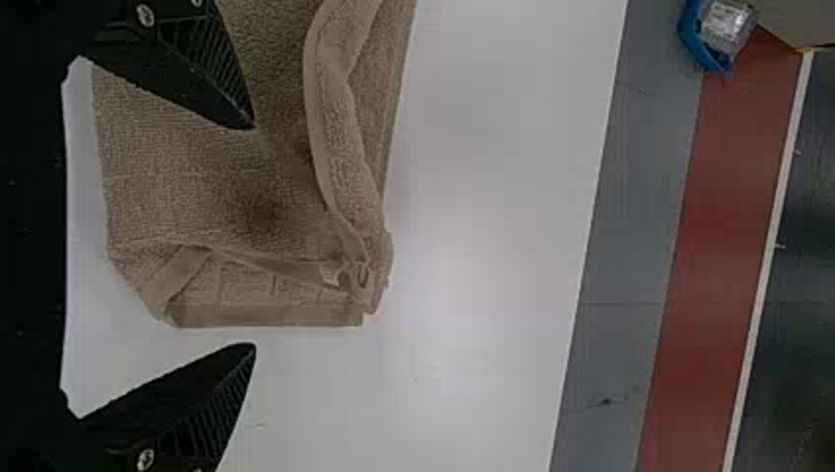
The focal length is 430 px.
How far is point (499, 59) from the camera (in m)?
0.312
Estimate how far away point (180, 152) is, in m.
0.215
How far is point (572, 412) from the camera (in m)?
1.612
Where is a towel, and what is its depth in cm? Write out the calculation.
Location: (251, 240)
Edges: (101, 164), (386, 164)
Size in pixels = 386 - 101 = 285 px
True size: about 14.7 cm
Distance = focal length * true size / size in pixels = 430 * 14.7 / 285 = 22.2 cm
